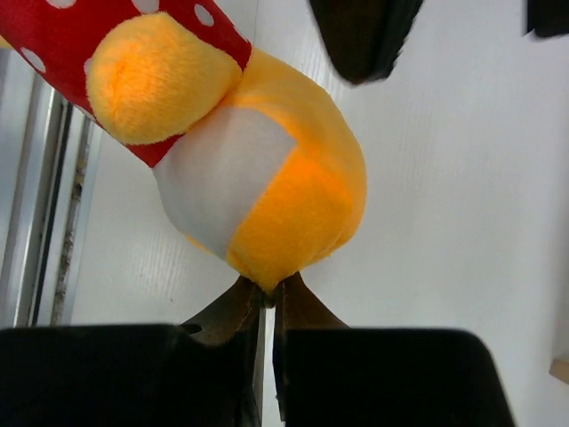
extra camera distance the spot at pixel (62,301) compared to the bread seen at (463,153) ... No bread in this image
